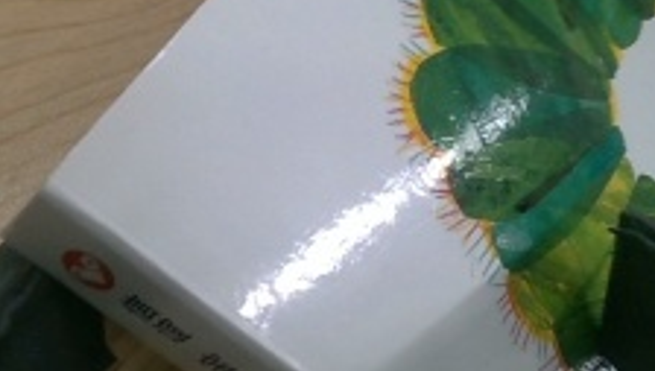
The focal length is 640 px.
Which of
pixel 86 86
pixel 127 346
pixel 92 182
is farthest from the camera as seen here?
pixel 86 86

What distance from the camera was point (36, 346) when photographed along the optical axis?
0.226ft

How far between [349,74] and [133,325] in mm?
43

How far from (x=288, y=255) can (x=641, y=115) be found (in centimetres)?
7.2

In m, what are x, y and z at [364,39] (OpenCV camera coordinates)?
(0.005, -0.020, 0.089)

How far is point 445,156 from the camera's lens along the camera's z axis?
0.298ft

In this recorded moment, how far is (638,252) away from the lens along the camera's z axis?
0.087m

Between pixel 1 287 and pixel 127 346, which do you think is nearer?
pixel 1 287

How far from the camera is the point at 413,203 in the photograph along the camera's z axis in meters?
0.086

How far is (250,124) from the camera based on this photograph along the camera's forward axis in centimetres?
7.7

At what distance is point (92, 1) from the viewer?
0.145m

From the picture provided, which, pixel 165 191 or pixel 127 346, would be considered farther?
pixel 127 346

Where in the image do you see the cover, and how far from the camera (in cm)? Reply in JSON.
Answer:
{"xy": [326, 141], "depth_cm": 8.2}

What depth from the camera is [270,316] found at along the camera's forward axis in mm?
72

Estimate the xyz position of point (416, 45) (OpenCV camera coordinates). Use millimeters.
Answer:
(13, -20, 93)

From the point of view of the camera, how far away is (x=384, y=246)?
0.269 feet

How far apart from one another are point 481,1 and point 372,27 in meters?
0.022
